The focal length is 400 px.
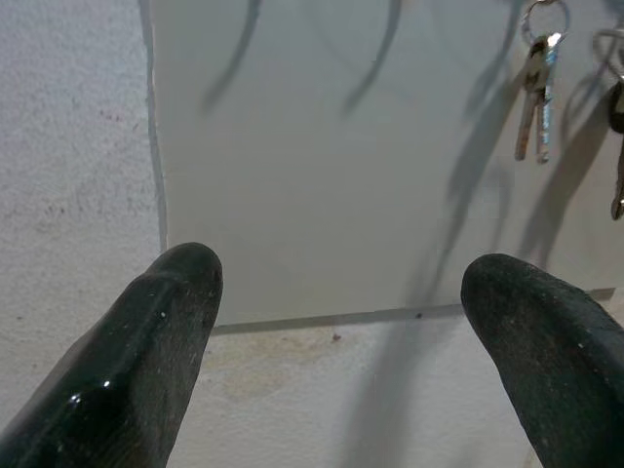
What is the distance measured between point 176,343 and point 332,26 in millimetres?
142

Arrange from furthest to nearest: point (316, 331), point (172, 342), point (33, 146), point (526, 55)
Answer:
point (316, 331) > point (526, 55) > point (33, 146) > point (172, 342)

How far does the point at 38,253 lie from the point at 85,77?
0.262ft

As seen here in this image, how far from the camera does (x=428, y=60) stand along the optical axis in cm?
17.6

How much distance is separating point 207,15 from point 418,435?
0.284 metres

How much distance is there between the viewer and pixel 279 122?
172 millimetres

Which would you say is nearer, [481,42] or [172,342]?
[172,342]

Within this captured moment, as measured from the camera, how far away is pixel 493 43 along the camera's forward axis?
179 millimetres

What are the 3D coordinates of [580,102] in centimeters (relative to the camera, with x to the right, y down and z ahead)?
(13.5, -6.5, 20.0)

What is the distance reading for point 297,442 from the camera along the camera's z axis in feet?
0.834

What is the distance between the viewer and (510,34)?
17.9 centimetres

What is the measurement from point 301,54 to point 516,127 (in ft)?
0.371

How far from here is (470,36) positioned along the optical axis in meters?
0.176

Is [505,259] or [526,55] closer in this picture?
[505,259]

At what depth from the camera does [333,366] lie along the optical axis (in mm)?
236

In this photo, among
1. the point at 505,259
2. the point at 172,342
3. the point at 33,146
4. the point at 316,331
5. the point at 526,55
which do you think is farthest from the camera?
the point at 316,331

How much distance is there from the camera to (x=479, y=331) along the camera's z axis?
9.6cm

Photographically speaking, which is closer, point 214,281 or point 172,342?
point 172,342

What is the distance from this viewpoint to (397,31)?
16.9 centimetres

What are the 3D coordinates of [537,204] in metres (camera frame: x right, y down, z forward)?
(0.123, -0.015, 0.218)

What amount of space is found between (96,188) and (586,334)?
17.7 cm

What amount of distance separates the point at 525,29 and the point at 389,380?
20.6cm

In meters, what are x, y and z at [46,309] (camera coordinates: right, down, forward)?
(-0.126, 0.036, 0.184)
